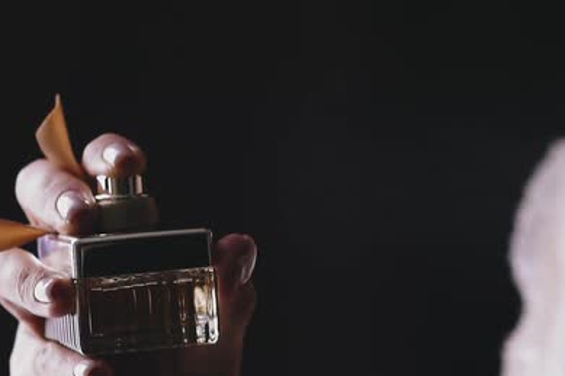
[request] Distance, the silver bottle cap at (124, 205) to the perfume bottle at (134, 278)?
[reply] About 29 millimetres, straight-line.
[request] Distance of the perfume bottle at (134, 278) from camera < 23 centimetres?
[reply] No.
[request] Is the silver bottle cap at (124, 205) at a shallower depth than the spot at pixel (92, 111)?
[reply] Yes.
